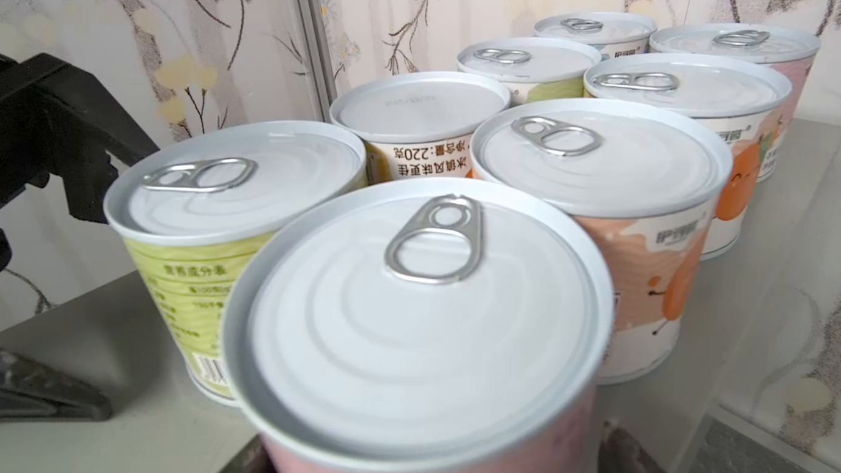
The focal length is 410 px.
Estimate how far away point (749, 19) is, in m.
0.36
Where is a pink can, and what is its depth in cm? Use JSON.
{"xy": [421, 325], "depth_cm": 7.7}
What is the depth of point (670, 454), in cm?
11.4
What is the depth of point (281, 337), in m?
0.08
